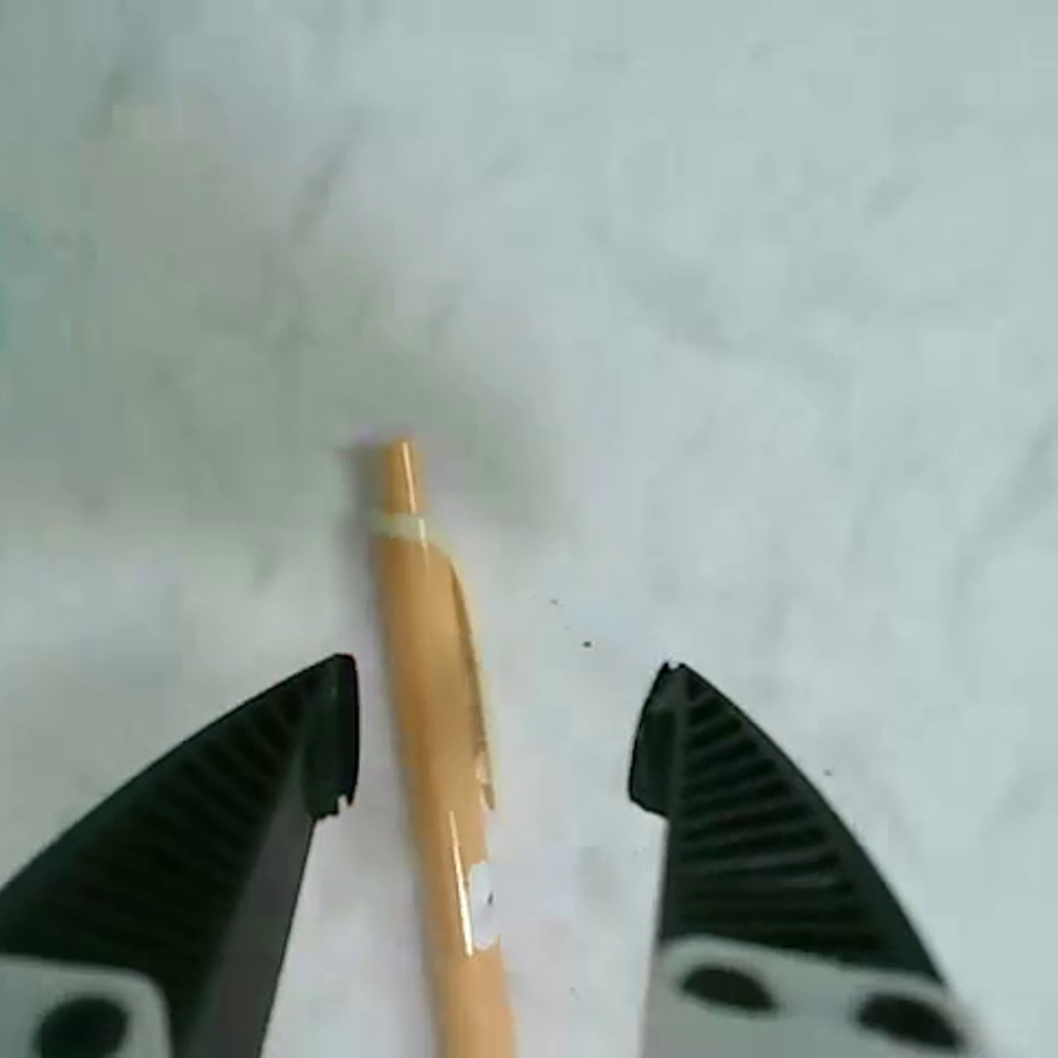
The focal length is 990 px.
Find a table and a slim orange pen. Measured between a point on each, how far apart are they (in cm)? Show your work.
Table: pixel (792, 265), depth ~ 17.3 cm
Slim orange pen: pixel (428, 664), depth ~ 17.1 cm
Gap across the image ~ 9.3 cm
Depth gap = 17.3 - 17.1 = 0.2 cm
Straight-line distance = sqrt(gap across the image**2 + depth gap**2) = sqrt(9.3**2 + 0.2**2) = 9.3 cm
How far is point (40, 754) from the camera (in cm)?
17.4
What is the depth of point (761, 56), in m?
0.166
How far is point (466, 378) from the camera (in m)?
0.170
